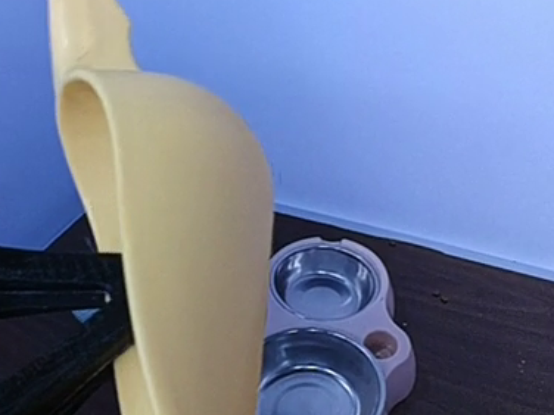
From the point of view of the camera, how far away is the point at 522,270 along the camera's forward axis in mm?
602

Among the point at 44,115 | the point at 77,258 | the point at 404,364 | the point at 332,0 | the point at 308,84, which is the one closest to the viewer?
the point at 77,258

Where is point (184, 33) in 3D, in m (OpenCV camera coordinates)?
(-0.123, -0.239, 0.647)

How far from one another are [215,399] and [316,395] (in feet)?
1.338

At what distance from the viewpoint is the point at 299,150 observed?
2.233ft

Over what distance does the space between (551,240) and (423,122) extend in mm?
231

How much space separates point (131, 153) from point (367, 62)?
0.533m

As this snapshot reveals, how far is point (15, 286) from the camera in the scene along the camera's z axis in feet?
0.378

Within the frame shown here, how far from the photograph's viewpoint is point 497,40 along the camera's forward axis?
490mm

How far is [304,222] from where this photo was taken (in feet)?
2.295

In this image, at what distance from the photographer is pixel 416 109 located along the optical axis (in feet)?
1.894

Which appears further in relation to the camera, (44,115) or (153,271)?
(44,115)

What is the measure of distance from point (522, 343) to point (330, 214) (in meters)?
0.324

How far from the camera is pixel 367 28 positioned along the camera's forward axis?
0.547 m

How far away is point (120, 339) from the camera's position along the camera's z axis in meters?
0.115

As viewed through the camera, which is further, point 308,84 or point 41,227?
point 41,227

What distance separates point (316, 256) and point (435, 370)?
0.188 m

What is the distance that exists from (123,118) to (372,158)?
57.9cm

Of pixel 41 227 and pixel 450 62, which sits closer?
pixel 450 62

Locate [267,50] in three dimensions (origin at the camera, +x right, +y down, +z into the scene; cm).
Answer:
(-1.0, -19.9, 61.5)

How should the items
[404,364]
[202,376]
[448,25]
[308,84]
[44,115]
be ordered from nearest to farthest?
[202,376] < [404,364] < [448,25] < [308,84] < [44,115]

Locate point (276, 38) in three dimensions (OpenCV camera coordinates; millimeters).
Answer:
(2, -210, 601)

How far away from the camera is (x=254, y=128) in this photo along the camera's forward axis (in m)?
0.693
